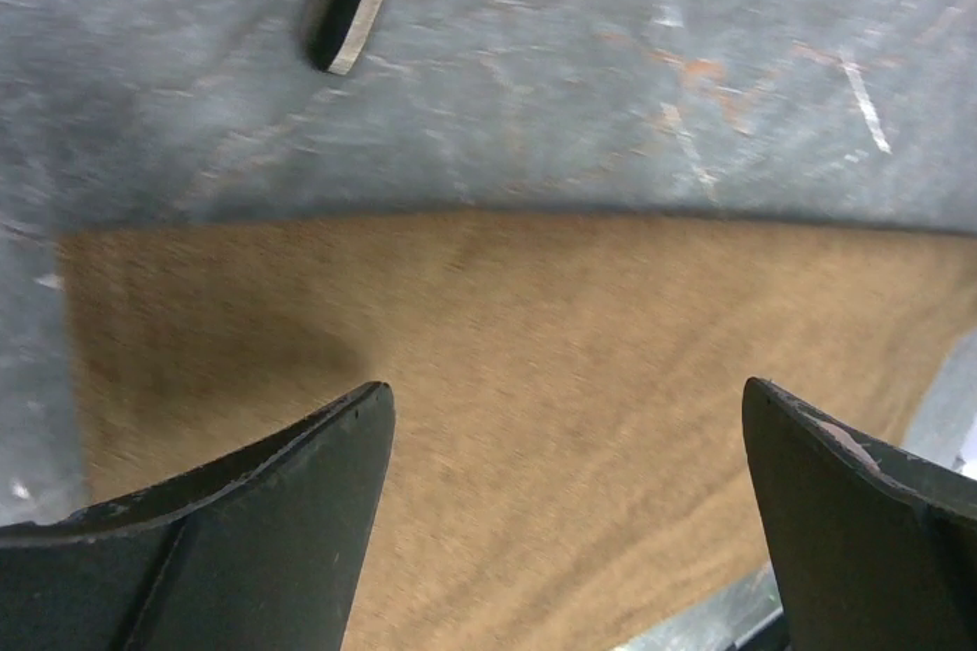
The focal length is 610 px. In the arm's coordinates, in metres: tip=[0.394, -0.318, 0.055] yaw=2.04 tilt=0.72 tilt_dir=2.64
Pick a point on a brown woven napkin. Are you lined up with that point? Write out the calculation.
Brown woven napkin: pixel (564, 335)
Going straight down, the gripper lands at: (490, 332)
Offset right in the image ≈ 0.026 m
Offset up in the image ≈ -0.010 m
Image right, in the arm's axes = (cos(yaw), sin(yaw)) = (cos(2.04), sin(2.04)) = (-0.452, 0.892)
Image up, in the arm's axes = (-sin(yaw), cos(yaw)) = (-0.892, -0.452)
Move = offset right × image right + offset up × image up = 0.026 × (-0.452, 0.892) + (-0.010) × (-0.892, -0.452) = (-0.003, 0.028) m
New position = tip + move = (0.394, -0.318) + (-0.003, 0.028) = (0.391, -0.290) m
Length of the move = √((-0.003)² + 0.028²) = 0.028 m
Lined up (within 0.02 m)? 0.028 ≥ 0.02, so no
